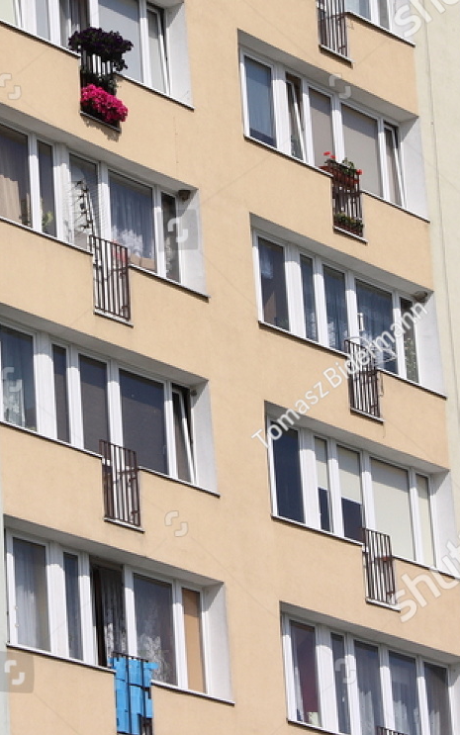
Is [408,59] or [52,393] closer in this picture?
[52,393]

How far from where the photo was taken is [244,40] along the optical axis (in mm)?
47970

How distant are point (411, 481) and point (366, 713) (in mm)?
4909

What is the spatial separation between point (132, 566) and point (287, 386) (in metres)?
5.30

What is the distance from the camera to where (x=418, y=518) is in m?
48.6

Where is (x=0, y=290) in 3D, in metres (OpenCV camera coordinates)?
(-3.48, -1.17, 41.19)

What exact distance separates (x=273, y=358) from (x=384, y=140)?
7.09 metres

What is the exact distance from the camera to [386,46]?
168 feet

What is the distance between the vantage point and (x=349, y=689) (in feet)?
150

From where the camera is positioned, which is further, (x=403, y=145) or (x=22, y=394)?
(x=403, y=145)

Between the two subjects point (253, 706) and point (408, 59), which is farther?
point (408, 59)

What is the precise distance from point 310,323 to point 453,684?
22.2 ft

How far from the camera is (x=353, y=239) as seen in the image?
160 feet

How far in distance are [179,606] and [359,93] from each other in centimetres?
1180

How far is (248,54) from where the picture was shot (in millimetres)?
48386

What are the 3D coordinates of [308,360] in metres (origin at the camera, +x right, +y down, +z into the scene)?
(1.34, -0.12, 46.73)

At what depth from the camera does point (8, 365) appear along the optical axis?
4155cm

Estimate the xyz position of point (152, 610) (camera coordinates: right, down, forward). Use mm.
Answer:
(-1205, 3791, 42617)

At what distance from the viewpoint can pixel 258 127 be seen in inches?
1892

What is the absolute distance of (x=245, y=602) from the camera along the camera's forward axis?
4359 centimetres

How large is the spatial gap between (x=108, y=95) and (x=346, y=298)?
6982 millimetres
